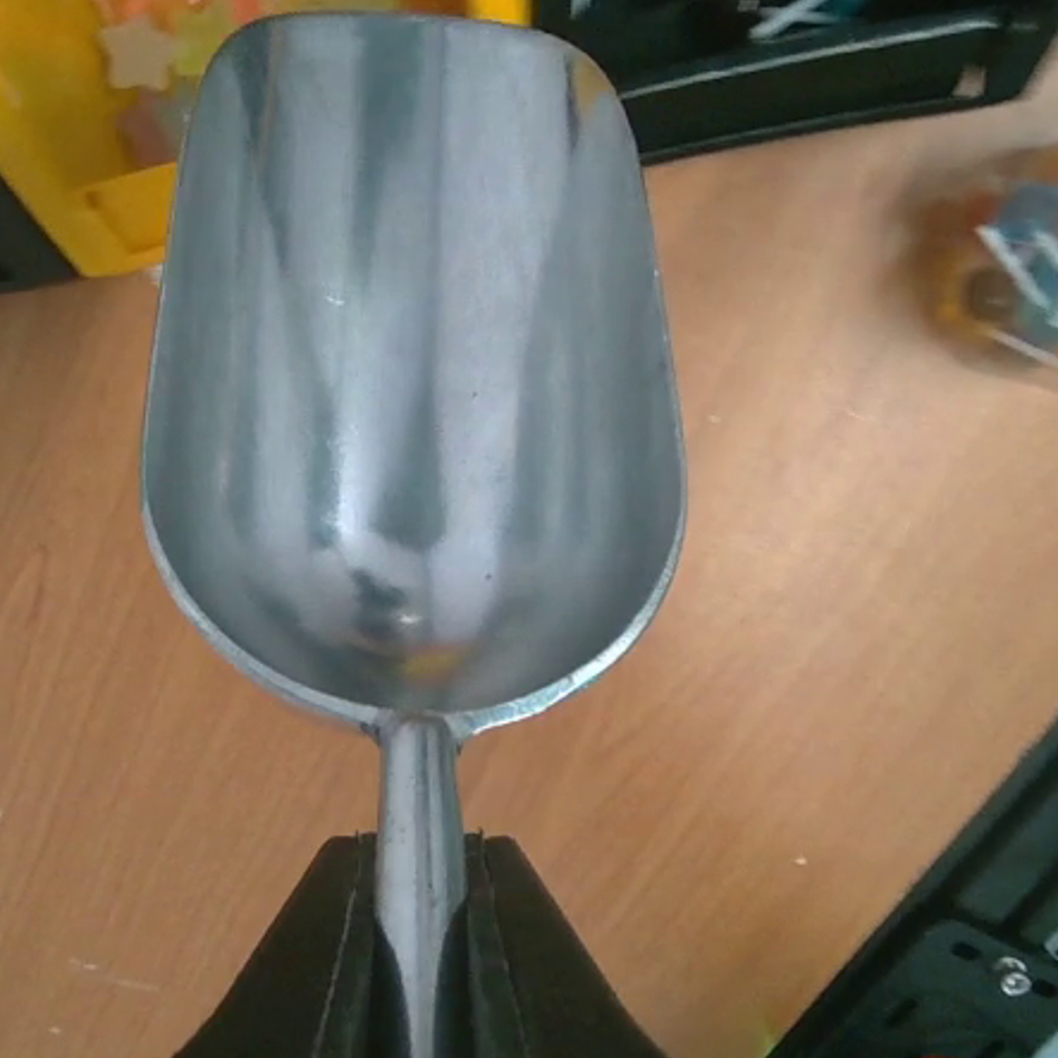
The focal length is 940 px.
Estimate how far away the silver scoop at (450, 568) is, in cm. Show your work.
Actual span ≈ 5.6 cm
Opposite edges: (161, 568), (674, 568)
Span in the image = 674 - 161 = 513 px
Distance = focal length · actual span / span in the image = 940 · 5.6 / 513 = 10.3 cm
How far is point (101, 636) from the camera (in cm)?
31.6
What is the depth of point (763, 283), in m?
0.269
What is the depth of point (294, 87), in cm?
11.7
